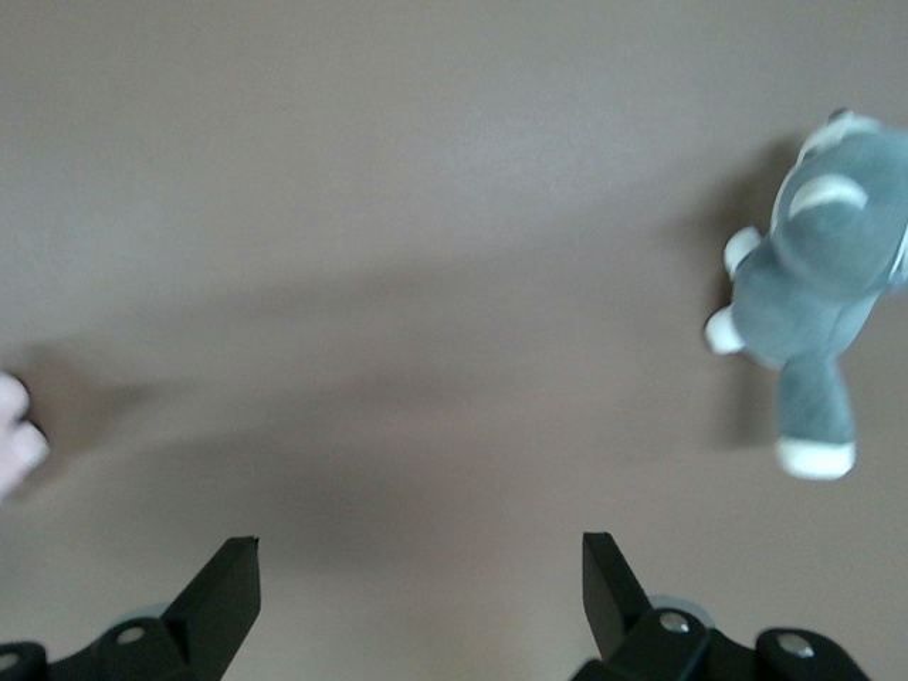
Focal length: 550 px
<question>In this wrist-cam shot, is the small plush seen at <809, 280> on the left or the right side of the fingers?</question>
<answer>right</answer>
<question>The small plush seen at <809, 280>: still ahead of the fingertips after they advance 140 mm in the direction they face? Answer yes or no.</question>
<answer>yes</answer>
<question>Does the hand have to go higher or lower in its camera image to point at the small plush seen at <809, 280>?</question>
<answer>up</answer>
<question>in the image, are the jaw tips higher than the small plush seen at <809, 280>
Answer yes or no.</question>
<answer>no</answer>
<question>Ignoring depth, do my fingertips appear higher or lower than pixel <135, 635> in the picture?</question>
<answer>higher</answer>
